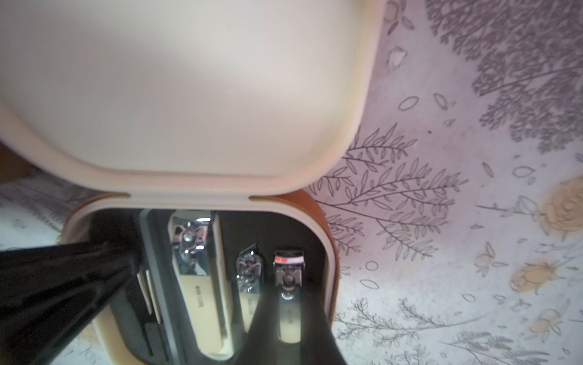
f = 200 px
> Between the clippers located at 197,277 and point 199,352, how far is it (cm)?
5
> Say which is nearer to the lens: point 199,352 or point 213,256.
point 213,256
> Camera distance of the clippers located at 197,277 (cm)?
9
